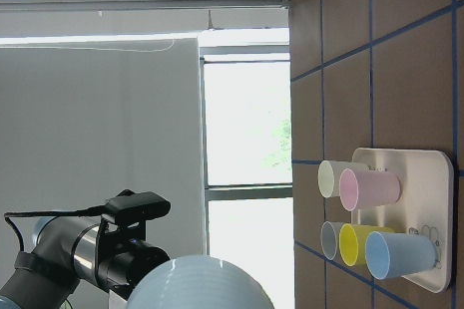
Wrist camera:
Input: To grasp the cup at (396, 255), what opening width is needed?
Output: 6.5 centimetres
